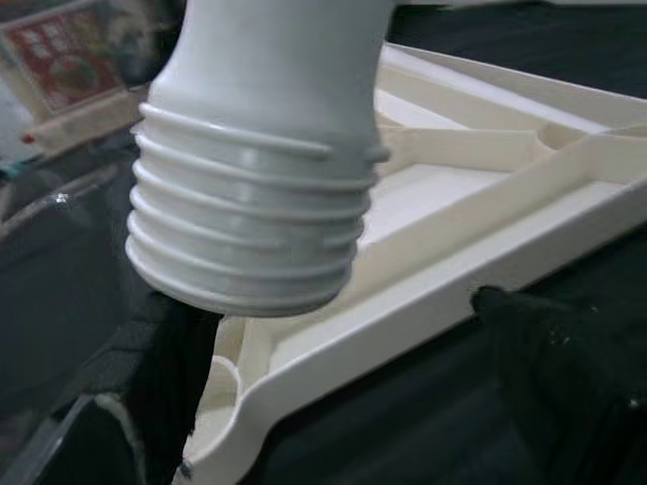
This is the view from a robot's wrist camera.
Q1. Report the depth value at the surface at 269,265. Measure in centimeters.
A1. Approximately 7 centimeters

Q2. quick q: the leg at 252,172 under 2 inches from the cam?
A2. No

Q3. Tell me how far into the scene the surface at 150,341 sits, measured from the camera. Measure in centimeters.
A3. Approximately 6 centimeters

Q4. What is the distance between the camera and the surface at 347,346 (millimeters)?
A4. Approximately 193 millimeters

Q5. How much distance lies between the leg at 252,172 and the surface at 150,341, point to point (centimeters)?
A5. Approximately 3 centimeters

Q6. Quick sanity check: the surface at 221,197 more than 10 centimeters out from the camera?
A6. No

